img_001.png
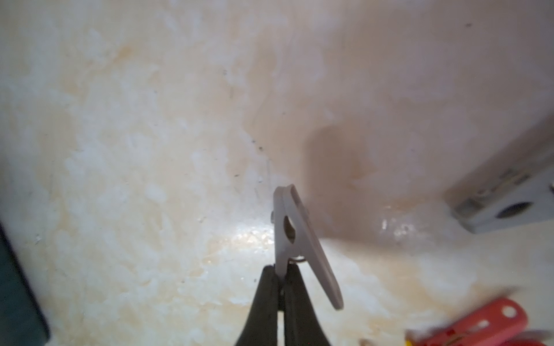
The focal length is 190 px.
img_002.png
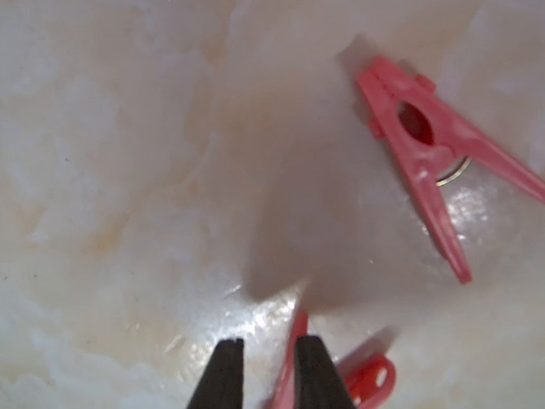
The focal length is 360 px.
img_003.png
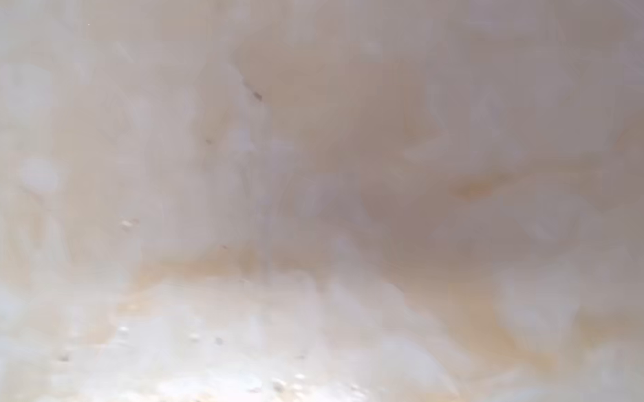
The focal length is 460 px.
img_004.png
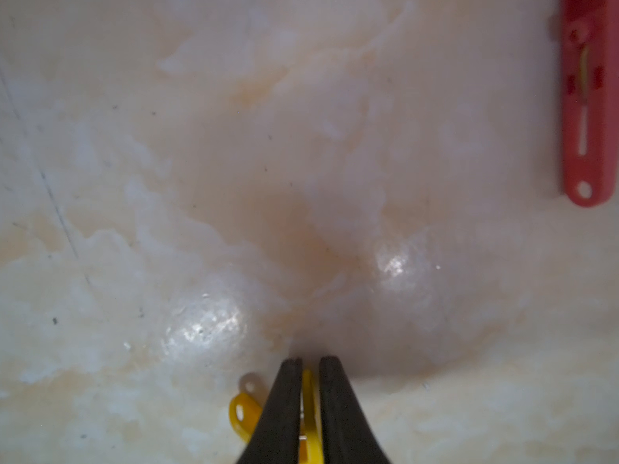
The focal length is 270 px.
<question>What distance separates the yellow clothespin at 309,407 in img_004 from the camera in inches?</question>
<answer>Roughly 3.7 in.</answer>
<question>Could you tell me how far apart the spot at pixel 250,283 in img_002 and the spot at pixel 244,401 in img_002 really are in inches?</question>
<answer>Roughly 1.6 in.</answer>
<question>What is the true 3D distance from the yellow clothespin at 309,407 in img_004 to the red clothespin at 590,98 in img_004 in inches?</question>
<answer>Roughly 4.8 in.</answer>
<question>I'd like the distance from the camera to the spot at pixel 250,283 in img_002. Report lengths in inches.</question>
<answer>Roughly 4.5 in.</answer>
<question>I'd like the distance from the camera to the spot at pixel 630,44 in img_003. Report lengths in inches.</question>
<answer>Roughly 6.9 in.</answer>
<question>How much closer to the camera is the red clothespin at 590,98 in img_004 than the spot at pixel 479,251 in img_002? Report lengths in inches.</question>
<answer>1.2 in.</answer>
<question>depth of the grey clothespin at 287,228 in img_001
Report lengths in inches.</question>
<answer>Roughly 3.3 in.</answer>
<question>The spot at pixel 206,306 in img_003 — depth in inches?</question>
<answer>Roughly 6.6 in.</answer>
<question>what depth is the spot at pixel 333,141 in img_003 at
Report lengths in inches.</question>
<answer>Roughly 6.7 in.</answer>
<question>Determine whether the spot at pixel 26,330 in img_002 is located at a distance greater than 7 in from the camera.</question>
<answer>No.</answer>
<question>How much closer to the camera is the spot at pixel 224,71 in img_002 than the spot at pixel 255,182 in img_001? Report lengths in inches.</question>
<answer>0.8 in.</answer>
